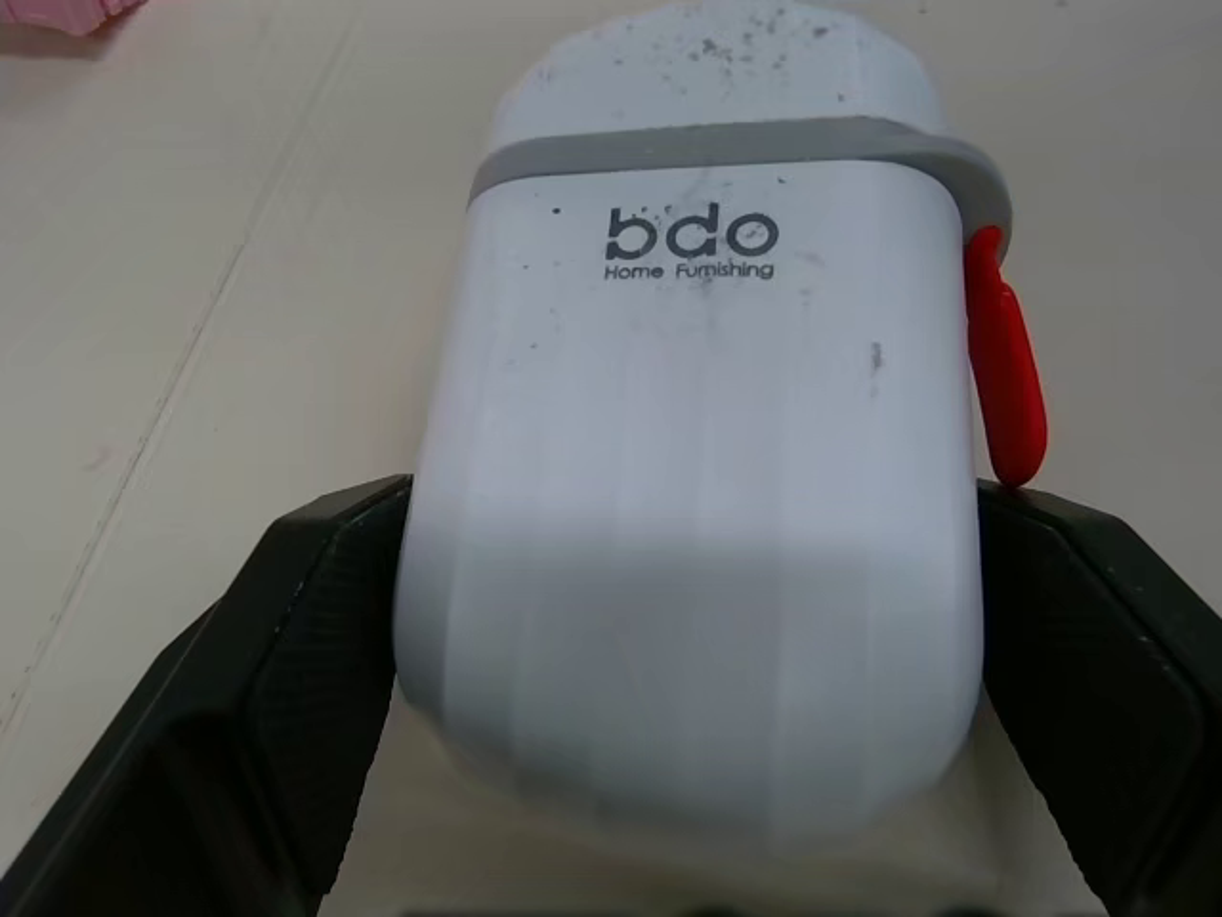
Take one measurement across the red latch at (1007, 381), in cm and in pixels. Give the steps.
Physical size ≈ 3.2 cm
Opposite edges: (977, 231), (1028, 482)
Apparent size = sqrt((1028 - 977)^2 + (482 - 231)^2) = 256 px
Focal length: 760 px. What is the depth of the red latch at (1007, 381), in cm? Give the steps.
Distance = focal length * physical size / apparent size = 760 * 3.2 / 256 = 9.5 cm
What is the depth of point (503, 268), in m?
0.088
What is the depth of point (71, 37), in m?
0.196
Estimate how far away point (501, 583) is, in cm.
7.0
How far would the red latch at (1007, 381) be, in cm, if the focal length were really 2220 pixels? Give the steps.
Distance = focal length * physical size / apparent size = 2220 * 3.2 / 256 = 27.8 cm
